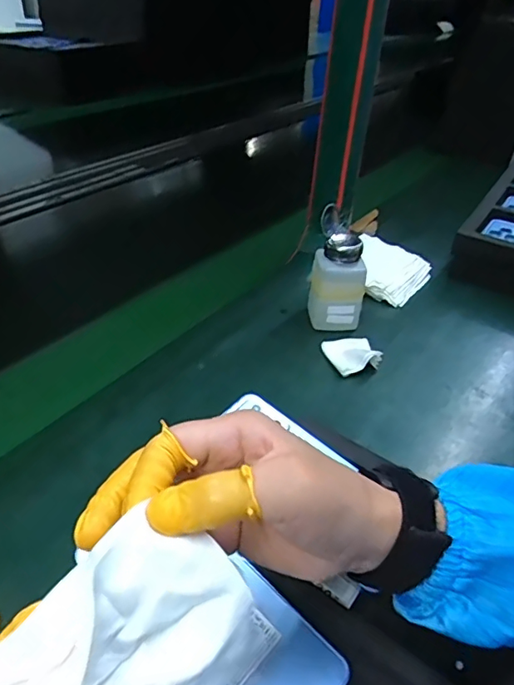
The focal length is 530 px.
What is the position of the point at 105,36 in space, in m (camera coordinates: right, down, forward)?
(-0.388, -0.784, 1.356)

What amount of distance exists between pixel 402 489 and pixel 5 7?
245.8cm

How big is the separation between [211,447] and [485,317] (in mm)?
503

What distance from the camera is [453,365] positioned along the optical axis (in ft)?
1.81

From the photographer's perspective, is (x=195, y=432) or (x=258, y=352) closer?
(x=195, y=432)

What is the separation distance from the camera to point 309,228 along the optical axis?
0.68 m

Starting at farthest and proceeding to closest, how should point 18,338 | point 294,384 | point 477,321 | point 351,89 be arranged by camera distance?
1. point 18,338
2. point 477,321
3. point 351,89
4. point 294,384

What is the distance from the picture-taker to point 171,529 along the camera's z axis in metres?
0.22

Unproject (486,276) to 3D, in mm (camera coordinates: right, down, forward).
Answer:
(288, -83, 663)

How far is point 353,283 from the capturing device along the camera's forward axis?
55.7cm

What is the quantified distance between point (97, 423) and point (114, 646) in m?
0.26

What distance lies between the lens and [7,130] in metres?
1.47

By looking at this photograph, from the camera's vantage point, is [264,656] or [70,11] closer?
[264,656]

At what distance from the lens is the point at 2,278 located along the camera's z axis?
1262mm

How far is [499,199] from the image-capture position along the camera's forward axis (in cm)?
80.0

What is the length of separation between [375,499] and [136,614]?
11.7cm

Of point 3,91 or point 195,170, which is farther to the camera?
point 195,170

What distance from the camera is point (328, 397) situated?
505mm

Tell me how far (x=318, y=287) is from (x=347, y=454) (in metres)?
0.21

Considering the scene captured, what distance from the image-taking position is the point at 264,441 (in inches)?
9.52

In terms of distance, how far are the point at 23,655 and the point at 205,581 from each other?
0.241 feet

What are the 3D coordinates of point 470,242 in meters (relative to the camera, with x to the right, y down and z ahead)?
(0.268, -0.126, 0.665)

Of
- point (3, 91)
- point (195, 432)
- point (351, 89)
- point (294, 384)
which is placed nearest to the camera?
point (195, 432)
